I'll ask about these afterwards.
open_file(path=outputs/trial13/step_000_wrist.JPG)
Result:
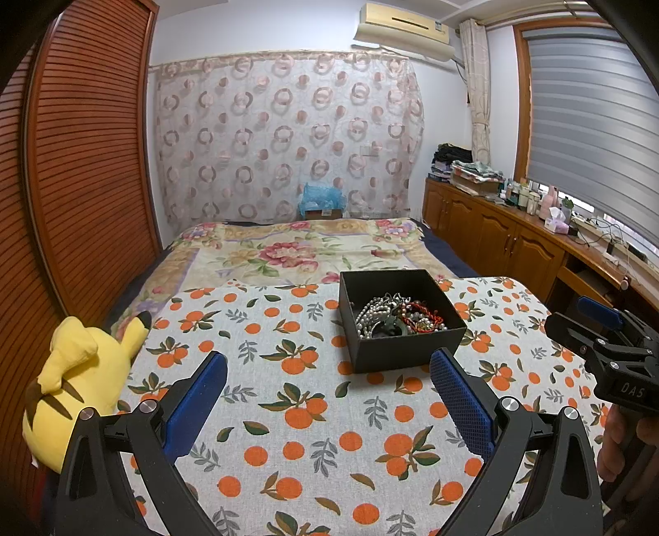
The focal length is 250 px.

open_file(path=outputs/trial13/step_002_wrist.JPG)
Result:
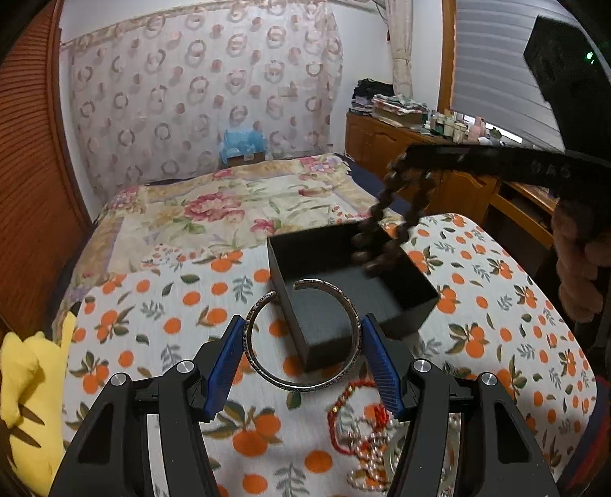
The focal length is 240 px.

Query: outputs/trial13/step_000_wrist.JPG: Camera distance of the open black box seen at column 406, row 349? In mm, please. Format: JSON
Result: {"value_mm": 252}
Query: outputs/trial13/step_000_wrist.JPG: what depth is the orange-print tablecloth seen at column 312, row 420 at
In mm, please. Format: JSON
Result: {"value_mm": 218}
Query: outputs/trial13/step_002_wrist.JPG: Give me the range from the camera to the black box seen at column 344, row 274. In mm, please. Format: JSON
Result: {"value_mm": 285}
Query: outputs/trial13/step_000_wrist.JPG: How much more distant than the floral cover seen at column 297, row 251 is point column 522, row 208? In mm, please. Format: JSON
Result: {"value_mm": 183}
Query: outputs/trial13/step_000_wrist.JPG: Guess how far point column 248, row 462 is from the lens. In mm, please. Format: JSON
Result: {"value_mm": 175}
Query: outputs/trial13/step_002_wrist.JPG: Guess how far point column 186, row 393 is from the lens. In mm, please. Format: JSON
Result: {"value_mm": 60}
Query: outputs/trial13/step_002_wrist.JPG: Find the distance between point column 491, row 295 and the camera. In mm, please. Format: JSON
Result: {"value_mm": 259}
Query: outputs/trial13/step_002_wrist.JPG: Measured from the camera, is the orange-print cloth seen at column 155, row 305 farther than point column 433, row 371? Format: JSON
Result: {"value": true}
